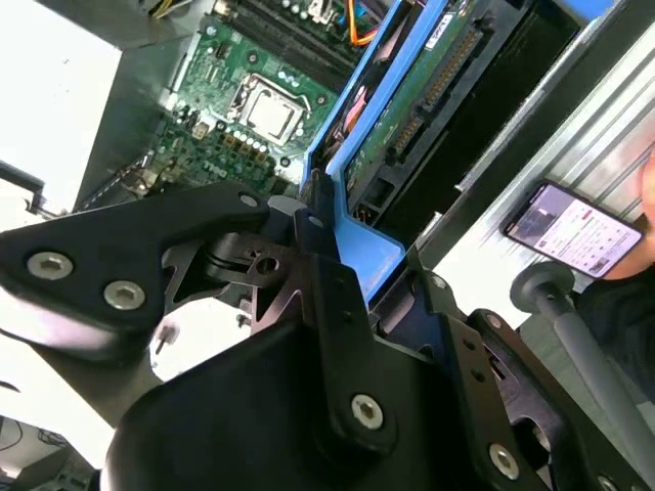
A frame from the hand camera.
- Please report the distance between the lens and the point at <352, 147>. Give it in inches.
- approx. 6.3 inches
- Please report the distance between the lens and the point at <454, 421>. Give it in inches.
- approx. 3.1 inches
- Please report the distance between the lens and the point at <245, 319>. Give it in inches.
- approx. 13.4 inches
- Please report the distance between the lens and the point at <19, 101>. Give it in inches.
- approx. 10.5 inches
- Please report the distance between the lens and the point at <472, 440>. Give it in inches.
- approx. 2.8 inches
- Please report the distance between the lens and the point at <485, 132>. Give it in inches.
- approx. 5.0 inches
